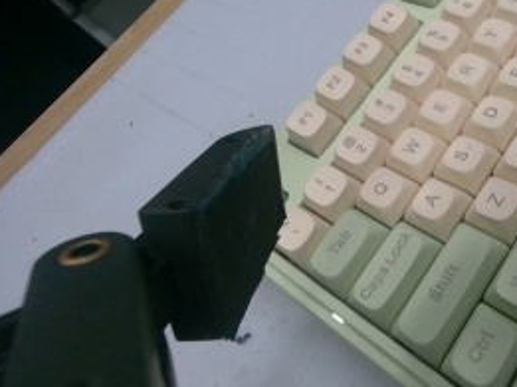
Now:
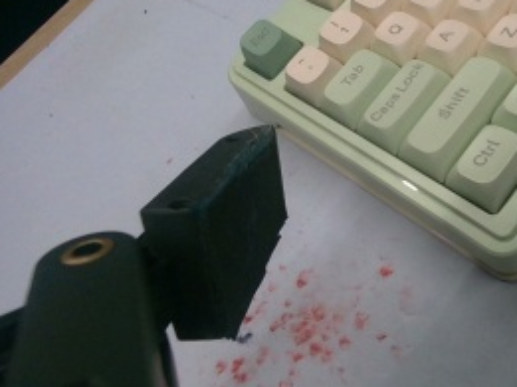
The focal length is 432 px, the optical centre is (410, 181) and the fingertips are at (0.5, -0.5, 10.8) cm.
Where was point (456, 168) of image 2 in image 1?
[450, 359]
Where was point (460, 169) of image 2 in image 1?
[455, 363]
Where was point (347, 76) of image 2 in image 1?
[334, 243]
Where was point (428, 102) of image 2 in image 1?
[419, 274]
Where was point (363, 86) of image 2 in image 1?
[351, 254]
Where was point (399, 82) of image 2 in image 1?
[387, 252]
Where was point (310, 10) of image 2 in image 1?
[295, 156]
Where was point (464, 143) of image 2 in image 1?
[458, 327]
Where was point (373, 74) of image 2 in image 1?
[361, 241]
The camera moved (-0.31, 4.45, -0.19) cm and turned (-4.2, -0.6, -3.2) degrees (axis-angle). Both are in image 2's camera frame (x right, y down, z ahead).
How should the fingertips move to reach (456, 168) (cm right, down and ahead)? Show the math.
Match in image 1: (450, 359)
Lens distortion: small
With the camera's turn undone = (450, 359) rotated by (4.2, 0.6, 3.2) degrees = (445, 325)
Parallax in y = 325 - 168 = 157 px
Pixels from centre = 325 - 181 = 144 px
Depth = (focal length * move down - pixels from centre * move ahead) / parallax = (432 * 4.45 - 144 * (-0.19)) / 157 = (1922.4 - (-27.36)) / 157 = 1949.76 / 157 = 12.4 cm
Right of the camera = (x - centre x) * depth / focal length = (456 - 410) * 12.4 / 432 = 1.3 cm
Down from the camera = (y - centre y) * depth / focal length = (168 - 181) * 12.4 / 432 = -0.4 cm
Offset = (right, down, depth) - fingertips = (1.3, -0.4, 12.4) - (0.5, -0.5, 10.8) = (0.8, 0.1, 1.6) cm
Between the fingers? no
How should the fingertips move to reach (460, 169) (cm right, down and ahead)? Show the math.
Match in image 1: (455, 363)
Lens distortion: small
With the camera's turn undone = (455, 363) rotated by (4.2, 0.6, 3.2) degrees = (449, 329)
Parallax in y = 329 - 169 = 160 px
Pixels from centre = 329 - 181 = 148 px
Depth = (focal length * move down - pixels from centre * move ahead) / parallax = (432 * 4.45 - 148 * (-0.19)) / 160 = (1922.4 - (-28.12)) / 160 = 1950.52 / 160 = 12.2 cm
Right of the camera = (x - centre x) * depth / focal length = (460 - 410) * 12.2 / 432 = 1.4 cm
Down from the camera = (y - centre y) * depth / focal length = (169 - 181) * 12.2 / 432 = -0.3 cm
Offset = (right, down, depth) - fingertips = (1.4, -0.3, 12.2) - (0.5, -0.5, 10.8) = (0.9, 0.2, 1.4) cm
Between the fingers? maybe
